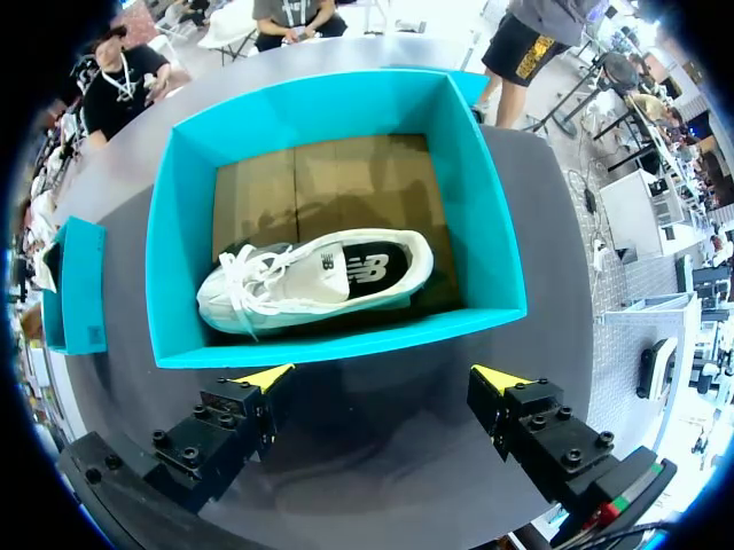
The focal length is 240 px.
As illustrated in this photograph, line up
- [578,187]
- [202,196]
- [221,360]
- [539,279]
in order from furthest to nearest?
[578,187] > [539,279] > [202,196] > [221,360]

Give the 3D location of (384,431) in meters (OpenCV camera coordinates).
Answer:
(0.002, 0.219, 0.305)

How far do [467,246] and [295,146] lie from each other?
29.7 cm

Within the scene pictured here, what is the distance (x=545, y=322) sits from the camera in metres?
0.343

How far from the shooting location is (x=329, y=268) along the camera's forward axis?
8.88 inches

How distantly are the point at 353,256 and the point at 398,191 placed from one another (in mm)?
128

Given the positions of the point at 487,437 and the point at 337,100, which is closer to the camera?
the point at 337,100

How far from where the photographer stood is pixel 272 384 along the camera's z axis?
85 millimetres

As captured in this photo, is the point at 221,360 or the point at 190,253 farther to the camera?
the point at 190,253

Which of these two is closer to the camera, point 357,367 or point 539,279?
point 357,367

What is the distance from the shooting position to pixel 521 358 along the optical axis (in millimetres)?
333

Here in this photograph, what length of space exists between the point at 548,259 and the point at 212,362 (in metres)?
0.493

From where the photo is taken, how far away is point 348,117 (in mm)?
280

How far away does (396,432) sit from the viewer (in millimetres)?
306

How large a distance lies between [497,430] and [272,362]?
0.163m

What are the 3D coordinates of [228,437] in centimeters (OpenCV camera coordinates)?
(-4.4, 4.4, 4.7)

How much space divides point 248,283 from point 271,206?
145 mm

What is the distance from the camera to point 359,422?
0.303 meters

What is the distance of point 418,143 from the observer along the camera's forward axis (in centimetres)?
33.9

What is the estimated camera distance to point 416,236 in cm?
20.8

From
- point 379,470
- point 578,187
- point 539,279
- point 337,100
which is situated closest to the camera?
point 337,100

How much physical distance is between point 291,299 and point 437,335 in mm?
133

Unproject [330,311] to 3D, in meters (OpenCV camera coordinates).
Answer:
(-0.047, 0.026, 0.212)
